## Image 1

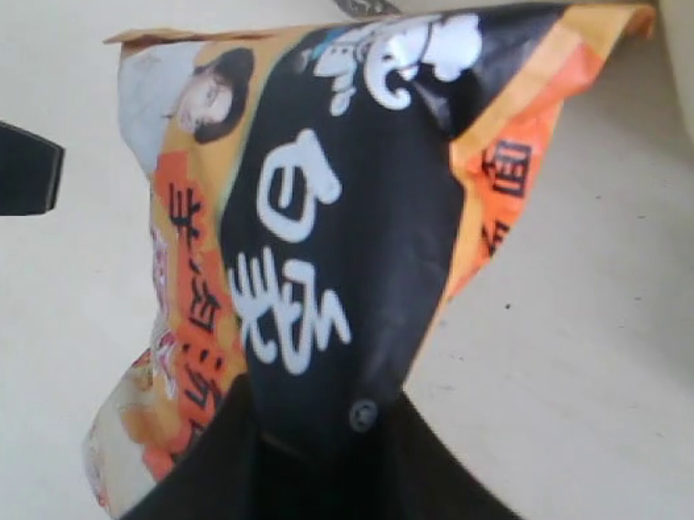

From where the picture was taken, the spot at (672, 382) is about 0.25 metres away.
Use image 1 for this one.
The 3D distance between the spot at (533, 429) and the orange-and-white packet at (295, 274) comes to 0.21 metres.
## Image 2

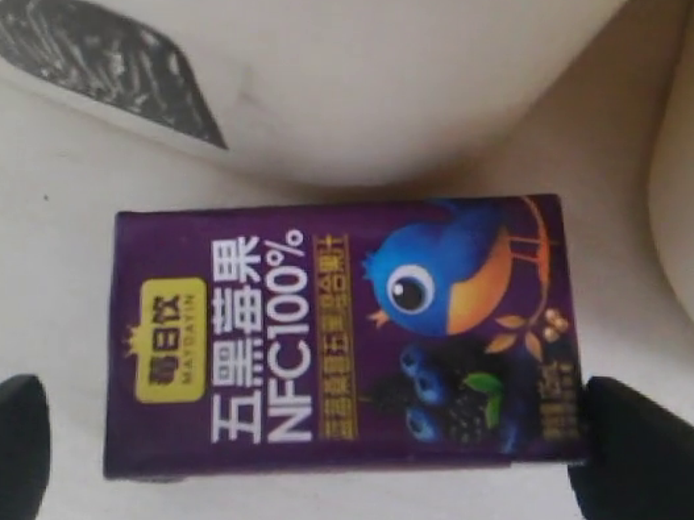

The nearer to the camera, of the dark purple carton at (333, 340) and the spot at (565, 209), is the dark purple carton at (333, 340).
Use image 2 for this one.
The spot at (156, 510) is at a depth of 0.14 metres.
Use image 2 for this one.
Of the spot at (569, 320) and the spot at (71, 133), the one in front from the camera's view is the spot at (569, 320).
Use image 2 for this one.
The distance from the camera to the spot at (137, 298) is 0.12 metres.
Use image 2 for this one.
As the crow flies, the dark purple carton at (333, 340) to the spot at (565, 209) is 0.07 metres.
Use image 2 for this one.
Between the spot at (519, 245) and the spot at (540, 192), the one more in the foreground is the spot at (519, 245).
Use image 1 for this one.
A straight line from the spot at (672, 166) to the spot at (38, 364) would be 0.37 metres long.
